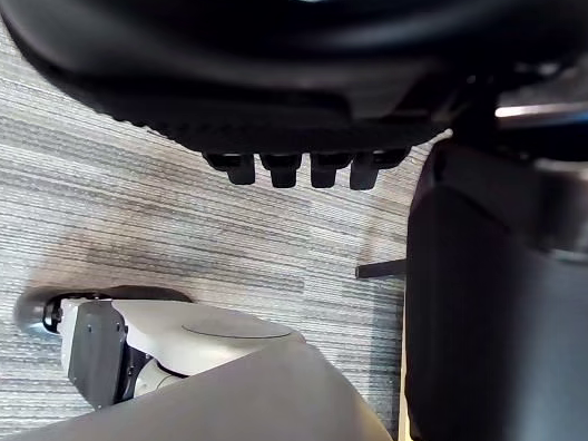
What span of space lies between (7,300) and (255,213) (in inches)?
11.95

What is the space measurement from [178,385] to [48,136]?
0.44m

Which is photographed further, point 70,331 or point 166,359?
point 70,331

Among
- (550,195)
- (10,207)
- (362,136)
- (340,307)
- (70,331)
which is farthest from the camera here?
(340,307)

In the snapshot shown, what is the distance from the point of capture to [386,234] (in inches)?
23.50

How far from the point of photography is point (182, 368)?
144 millimetres

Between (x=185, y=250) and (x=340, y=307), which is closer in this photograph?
(x=185, y=250)

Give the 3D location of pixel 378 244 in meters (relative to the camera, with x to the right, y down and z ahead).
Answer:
(0.150, 0.043, 0.586)

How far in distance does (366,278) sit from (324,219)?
0.405 feet

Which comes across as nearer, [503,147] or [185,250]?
[503,147]

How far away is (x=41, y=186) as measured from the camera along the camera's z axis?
1.292 feet

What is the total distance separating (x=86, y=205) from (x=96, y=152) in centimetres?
6.8

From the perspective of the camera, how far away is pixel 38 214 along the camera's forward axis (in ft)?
1.28

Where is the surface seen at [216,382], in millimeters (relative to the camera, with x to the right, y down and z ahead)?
(-20, 41, 84)

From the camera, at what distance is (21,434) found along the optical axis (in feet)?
0.23

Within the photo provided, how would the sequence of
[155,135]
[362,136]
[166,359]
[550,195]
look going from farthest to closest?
[155,135]
[166,359]
[362,136]
[550,195]

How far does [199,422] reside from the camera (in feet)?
0.23

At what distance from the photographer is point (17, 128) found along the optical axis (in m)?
0.39

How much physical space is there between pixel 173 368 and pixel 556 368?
5.78 inches

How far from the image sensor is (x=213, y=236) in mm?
467

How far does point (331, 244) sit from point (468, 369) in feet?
1.65

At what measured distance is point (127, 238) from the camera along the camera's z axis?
42.3 cm

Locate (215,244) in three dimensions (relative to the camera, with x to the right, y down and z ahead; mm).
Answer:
(-110, 34, 466)
